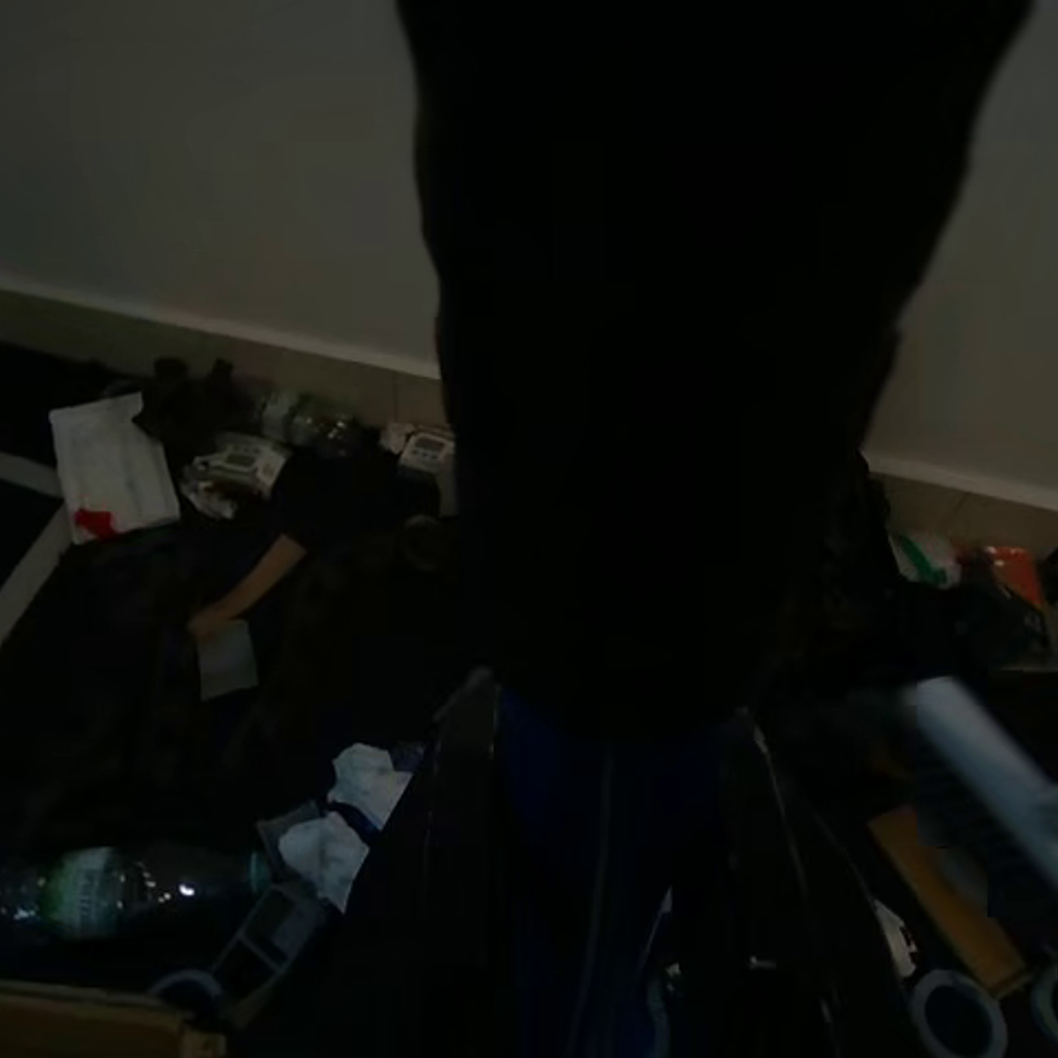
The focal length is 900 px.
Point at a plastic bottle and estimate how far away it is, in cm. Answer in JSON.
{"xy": [89, 893], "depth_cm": 60.7}
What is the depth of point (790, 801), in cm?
7.8
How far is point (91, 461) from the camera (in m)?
0.88
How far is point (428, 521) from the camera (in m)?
0.85
